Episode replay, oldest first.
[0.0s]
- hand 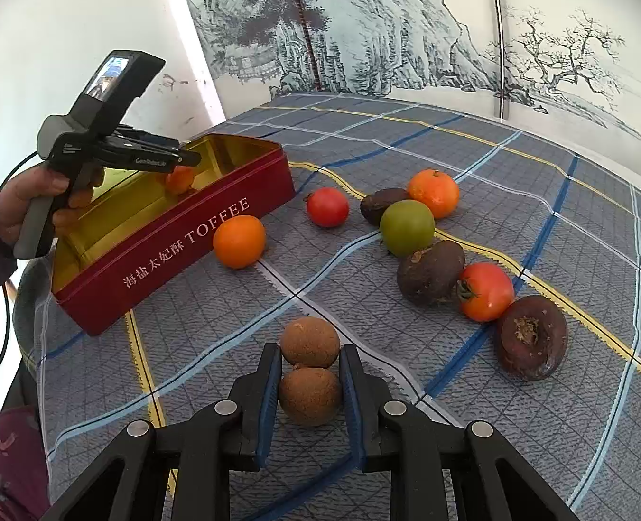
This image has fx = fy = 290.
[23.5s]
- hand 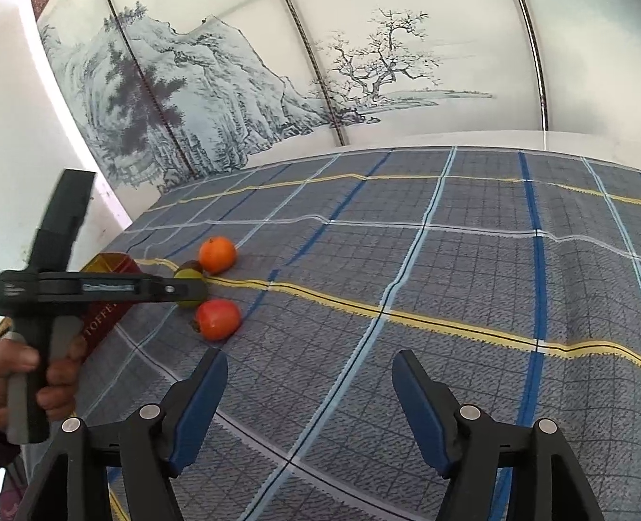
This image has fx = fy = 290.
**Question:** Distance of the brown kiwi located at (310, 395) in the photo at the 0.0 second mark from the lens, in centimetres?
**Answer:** 9.6 cm.

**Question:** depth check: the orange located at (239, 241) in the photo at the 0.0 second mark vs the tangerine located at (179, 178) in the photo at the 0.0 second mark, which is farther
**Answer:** The tangerine.

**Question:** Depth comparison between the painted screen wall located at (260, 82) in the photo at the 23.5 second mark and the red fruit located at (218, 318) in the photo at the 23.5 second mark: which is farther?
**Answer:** The painted screen wall.

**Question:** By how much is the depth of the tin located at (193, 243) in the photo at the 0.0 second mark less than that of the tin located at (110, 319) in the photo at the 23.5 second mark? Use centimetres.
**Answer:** 7.3 cm.

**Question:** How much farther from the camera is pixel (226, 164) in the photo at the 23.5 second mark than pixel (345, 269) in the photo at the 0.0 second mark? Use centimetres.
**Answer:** 62.4 cm.

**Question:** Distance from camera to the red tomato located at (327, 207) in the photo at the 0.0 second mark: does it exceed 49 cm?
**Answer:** No.

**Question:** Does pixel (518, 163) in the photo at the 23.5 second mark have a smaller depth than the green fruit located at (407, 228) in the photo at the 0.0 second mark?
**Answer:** No.

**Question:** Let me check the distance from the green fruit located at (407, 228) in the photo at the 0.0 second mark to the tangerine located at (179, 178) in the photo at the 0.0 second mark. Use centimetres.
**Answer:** 26.5 cm.

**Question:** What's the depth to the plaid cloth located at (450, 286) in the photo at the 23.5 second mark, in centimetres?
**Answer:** 19.0 cm.

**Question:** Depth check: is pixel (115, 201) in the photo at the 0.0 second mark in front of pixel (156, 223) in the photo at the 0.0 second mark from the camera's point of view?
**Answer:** No.

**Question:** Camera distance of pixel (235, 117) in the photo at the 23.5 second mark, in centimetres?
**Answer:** 70.8 cm.

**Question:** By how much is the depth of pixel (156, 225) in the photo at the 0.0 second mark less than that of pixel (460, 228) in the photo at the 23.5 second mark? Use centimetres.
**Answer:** 4.6 cm.

